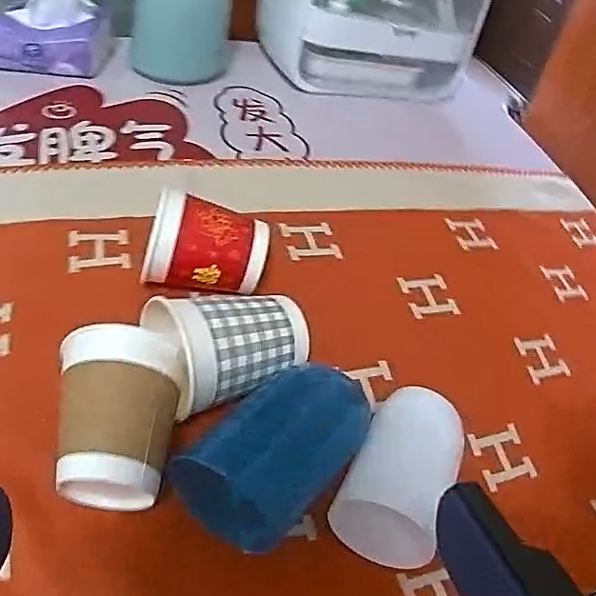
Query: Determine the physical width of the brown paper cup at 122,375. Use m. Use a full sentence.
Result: The physical width of the brown paper cup at 122,375 comes out to 0.060 m.
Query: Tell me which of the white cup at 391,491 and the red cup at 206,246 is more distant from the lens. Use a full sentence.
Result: From the camera's viewpoint, the farther of the white cup at 391,491 and the red cup at 206,246 is the red cup.
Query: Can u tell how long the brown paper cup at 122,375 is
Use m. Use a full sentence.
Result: The longest measurement of the brown paper cup at 122,375 is around 0.101 m.
